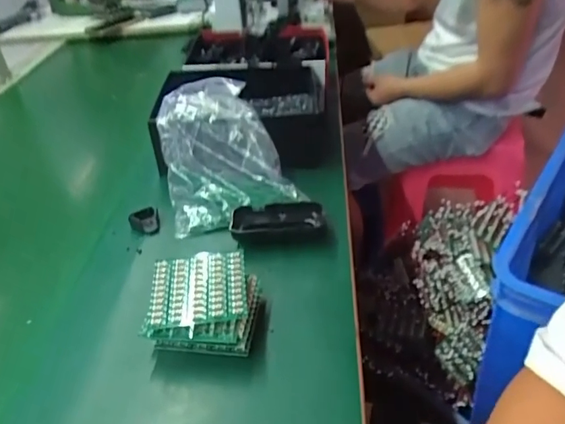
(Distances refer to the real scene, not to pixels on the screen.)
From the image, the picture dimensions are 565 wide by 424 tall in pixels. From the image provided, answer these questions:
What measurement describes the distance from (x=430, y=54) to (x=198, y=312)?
3.386ft

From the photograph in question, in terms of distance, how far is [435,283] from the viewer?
0.881m

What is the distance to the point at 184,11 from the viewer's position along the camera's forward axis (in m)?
1.222

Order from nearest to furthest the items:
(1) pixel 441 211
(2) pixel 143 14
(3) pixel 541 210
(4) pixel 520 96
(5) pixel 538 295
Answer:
(5) pixel 538 295 < (3) pixel 541 210 < (1) pixel 441 211 < (4) pixel 520 96 < (2) pixel 143 14

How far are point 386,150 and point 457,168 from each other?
290mm

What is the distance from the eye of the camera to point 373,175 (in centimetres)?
119.5

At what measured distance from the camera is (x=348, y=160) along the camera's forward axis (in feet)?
3.625

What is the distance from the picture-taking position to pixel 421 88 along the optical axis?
4.382ft

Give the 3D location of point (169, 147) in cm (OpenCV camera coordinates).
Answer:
(-14.9, -8.5, 65.0)

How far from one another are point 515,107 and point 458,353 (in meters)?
0.732

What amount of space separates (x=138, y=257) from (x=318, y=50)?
0.626 meters

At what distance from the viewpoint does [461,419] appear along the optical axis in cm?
79.6

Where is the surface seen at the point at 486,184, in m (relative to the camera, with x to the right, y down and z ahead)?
(0.576, -0.078, 1.384)

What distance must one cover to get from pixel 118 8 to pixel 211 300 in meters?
1.201

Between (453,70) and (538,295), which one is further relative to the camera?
(453,70)

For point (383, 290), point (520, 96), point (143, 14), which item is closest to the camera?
point (383, 290)

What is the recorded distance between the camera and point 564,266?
0.828 meters

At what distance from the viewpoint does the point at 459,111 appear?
3.846 ft

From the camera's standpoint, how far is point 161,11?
1.277 metres

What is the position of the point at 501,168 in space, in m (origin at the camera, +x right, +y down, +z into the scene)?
(0.613, -0.122, 1.376)

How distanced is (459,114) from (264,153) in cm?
72.5

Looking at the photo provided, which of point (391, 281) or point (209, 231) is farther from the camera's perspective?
point (391, 281)

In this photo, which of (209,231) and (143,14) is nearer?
(209,231)
